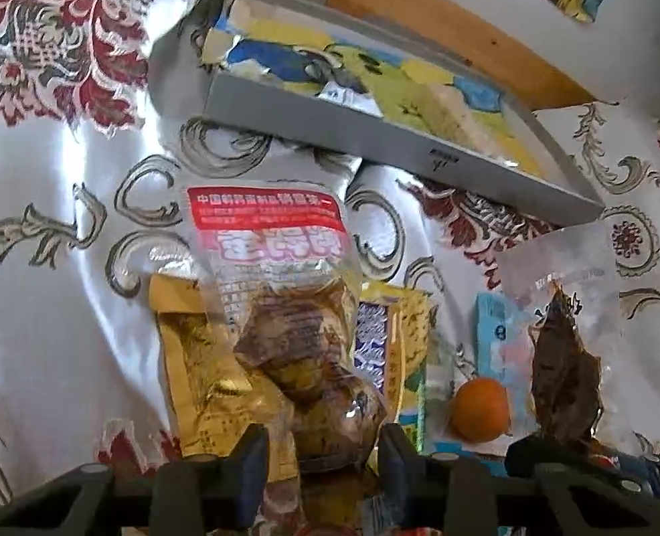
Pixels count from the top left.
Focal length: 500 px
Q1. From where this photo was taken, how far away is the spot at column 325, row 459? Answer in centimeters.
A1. 12.9

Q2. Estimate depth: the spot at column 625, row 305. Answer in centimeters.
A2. 39.3

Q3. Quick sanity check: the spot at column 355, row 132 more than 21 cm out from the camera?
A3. yes

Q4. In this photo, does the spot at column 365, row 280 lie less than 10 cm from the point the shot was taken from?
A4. no

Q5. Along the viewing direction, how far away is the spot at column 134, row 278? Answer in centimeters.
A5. 22.1

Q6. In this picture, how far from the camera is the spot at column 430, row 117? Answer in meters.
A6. 0.433

